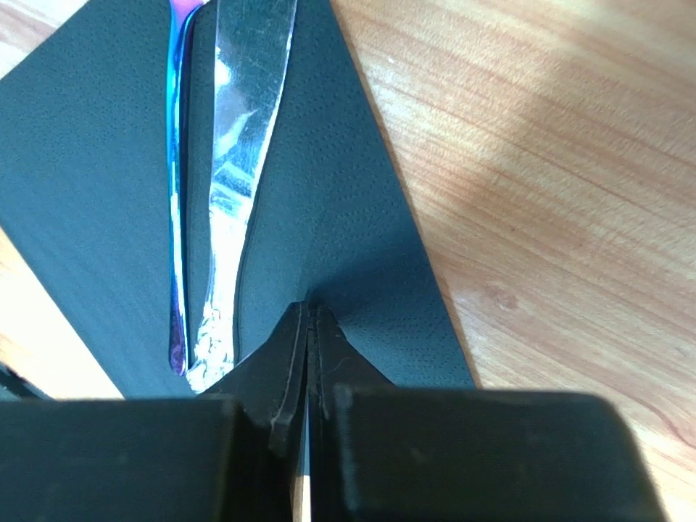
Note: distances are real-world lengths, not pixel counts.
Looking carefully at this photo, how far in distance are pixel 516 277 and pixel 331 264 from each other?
5.0 centimetres

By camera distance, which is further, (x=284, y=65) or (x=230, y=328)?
(x=230, y=328)

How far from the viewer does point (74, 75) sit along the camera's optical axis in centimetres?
14.0

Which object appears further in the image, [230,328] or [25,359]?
[25,359]

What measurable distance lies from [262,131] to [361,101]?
0.030 meters

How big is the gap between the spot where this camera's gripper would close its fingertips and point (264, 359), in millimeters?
53

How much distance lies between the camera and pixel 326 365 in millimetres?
93

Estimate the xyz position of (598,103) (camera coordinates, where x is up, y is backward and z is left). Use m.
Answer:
(0.030, -0.092, -0.047)

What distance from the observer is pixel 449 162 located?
0.110 meters

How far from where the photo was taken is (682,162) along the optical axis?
93 mm

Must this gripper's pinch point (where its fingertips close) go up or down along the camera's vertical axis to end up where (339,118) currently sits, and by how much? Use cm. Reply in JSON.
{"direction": "up", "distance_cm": 5.1}

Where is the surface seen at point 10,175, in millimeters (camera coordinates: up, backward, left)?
(36, -184, 142)

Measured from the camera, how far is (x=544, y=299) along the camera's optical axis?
0.119m

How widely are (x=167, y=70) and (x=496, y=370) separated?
12.5 centimetres

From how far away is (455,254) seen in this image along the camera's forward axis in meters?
0.122

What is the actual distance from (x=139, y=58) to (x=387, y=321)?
0.104 metres

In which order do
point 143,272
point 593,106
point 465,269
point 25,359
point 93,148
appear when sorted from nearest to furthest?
point 593,106
point 465,269
point 93,148
point 143,272
point 25,359

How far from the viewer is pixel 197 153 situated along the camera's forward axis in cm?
13.6

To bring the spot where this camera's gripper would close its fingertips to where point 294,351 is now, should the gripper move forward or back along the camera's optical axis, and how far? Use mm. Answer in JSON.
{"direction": "back", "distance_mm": 48}

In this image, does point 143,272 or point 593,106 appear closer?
point 593,106

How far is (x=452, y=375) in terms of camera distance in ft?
0.474

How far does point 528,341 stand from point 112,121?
14.1 centimetres

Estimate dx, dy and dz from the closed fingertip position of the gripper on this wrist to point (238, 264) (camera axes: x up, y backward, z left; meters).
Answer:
(0.015, -0.004, 0.023)

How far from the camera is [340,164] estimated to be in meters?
0.119

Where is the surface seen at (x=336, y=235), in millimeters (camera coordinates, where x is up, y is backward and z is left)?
(7, -132, 4)

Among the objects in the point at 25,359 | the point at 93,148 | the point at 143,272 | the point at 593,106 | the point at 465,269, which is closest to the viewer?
the point at 593,106

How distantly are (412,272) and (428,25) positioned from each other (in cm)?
6.1
